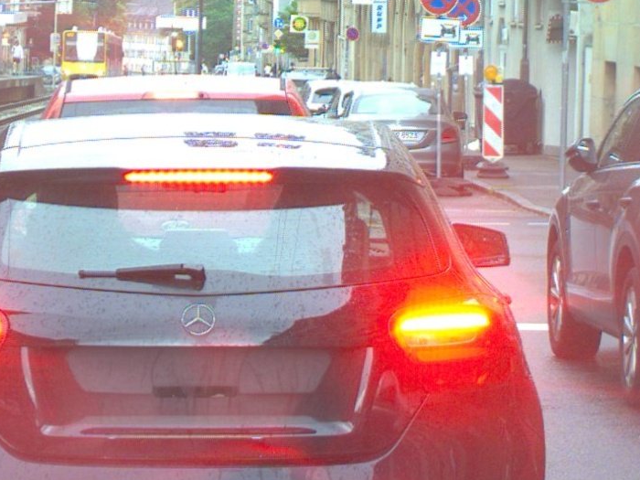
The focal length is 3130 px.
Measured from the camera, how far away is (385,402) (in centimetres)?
762

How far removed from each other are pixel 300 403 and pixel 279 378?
3.2 inches

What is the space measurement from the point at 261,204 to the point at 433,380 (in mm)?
617

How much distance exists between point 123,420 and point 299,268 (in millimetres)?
558

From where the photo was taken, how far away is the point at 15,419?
757 centimetres

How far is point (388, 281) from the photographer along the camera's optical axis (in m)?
7.60

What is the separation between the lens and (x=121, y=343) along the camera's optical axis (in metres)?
7.59

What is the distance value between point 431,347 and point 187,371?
1.94 feet

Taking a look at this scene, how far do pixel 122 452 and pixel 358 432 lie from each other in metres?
0.58

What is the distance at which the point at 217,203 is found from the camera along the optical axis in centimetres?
773

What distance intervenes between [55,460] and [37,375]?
208 mm

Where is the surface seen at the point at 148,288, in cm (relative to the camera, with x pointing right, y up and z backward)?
(-42, -12, -760)

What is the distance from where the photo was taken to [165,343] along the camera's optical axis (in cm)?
760

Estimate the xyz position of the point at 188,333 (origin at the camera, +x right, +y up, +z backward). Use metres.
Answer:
(-0.31, -0.22, -7.53)

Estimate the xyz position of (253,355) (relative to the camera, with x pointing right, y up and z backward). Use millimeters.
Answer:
(-161, -277, -7586)

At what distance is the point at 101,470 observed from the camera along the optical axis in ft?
24.9

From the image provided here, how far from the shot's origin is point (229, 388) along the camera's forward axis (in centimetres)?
756

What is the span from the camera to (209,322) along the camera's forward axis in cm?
756
